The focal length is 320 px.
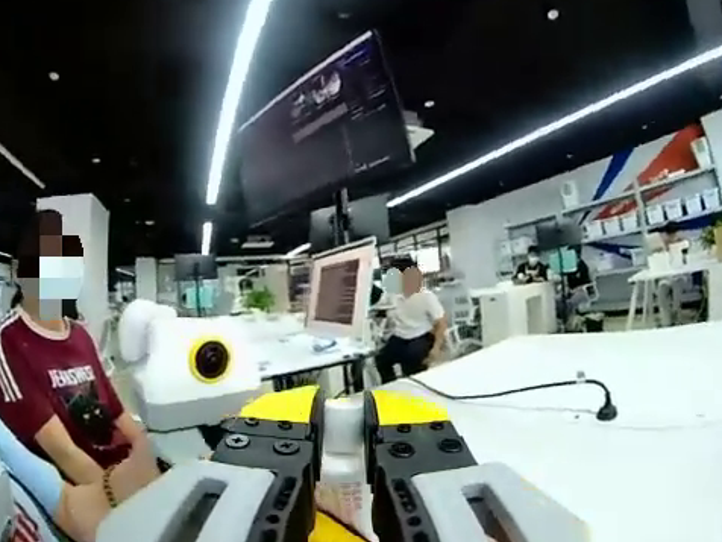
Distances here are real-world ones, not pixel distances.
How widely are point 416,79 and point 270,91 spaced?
136.6cm

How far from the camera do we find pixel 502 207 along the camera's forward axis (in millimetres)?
5187

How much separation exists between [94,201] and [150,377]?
15.906ft

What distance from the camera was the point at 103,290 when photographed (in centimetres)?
347.9

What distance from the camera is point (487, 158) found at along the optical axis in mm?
3916

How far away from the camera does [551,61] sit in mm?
2194

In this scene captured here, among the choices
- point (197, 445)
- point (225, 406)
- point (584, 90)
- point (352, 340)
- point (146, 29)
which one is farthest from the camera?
point (584, 90)

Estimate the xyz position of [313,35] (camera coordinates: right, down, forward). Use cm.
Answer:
(-35.0, -178.8, 194.7)

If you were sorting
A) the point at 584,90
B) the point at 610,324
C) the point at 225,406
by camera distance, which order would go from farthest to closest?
the point at 610,324 → the point at 584,90 → the point at 225,406

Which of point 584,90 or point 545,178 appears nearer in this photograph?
point 584,90

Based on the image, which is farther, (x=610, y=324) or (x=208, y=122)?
(x=610, y=324)

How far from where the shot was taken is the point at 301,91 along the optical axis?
2.505 feet

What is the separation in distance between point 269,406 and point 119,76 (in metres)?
2.974

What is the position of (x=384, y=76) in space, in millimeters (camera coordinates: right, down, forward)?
(56, -422, 608)

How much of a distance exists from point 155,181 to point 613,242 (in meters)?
6.630

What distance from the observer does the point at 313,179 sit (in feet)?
2.548

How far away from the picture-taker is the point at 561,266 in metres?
3.370

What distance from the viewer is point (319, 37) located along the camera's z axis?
1972 mm

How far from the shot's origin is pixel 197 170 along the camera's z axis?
3490mm

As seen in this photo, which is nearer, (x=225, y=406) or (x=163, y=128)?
(x=225, y=406)

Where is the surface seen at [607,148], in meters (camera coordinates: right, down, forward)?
(3.943, -1.817, 3.672)

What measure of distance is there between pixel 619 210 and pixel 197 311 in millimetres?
6171

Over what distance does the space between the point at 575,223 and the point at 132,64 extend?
193.00 inches
